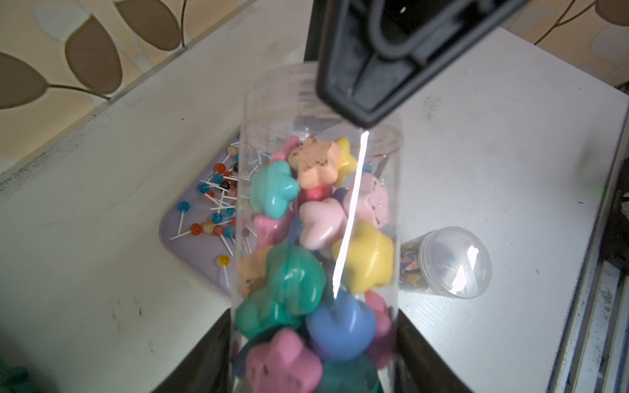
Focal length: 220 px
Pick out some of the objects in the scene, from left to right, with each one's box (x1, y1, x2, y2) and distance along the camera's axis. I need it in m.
1. purple tray: [159, 129, 238, 299], 0.287 m
2. small clear container: [400, 227, 492, 299], 0.184 m

